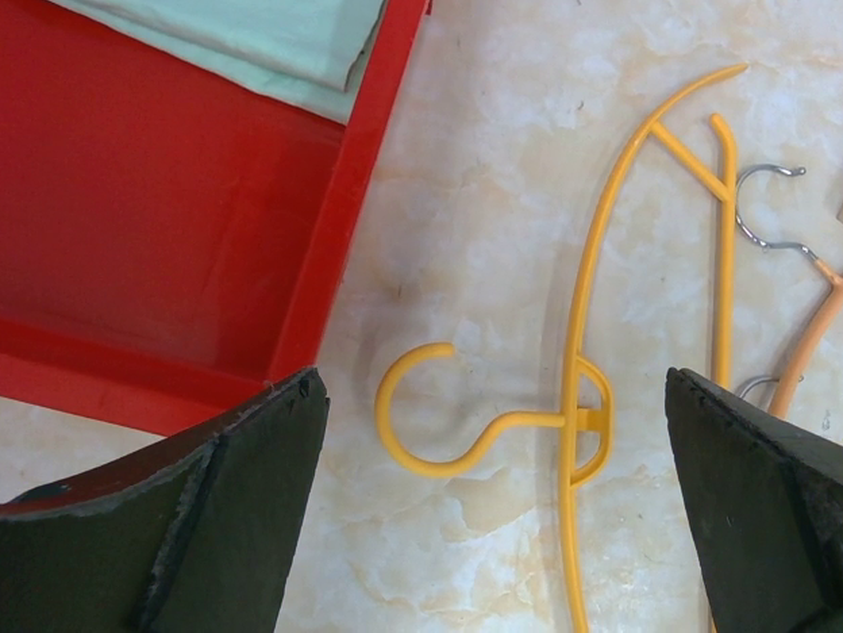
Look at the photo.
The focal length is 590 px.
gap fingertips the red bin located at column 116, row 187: 22.6 cm.
